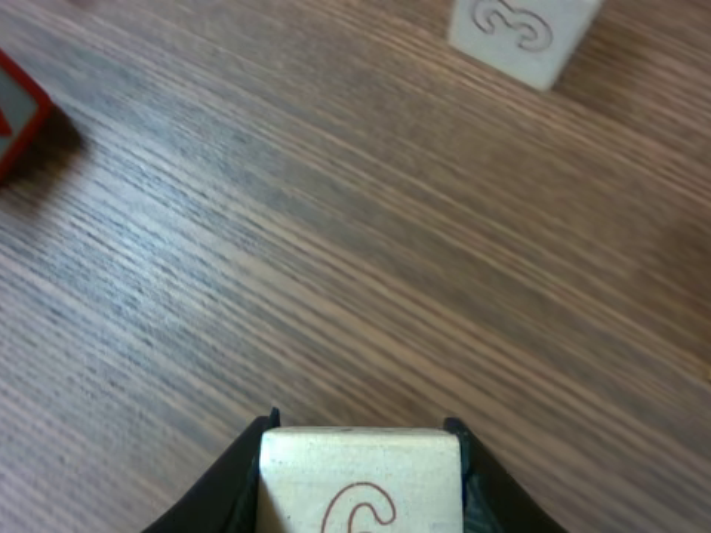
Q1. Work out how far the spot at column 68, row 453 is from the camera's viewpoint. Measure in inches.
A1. 4.0 in

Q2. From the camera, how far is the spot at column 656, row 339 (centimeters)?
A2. 10.6 cm

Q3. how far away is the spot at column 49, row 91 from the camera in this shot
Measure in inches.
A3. 5.1 in

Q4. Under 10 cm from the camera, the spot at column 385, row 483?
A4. Yes

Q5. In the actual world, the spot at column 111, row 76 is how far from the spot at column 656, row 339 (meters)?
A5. 0.152 m

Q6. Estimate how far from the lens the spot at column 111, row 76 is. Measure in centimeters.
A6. 13.1 cm

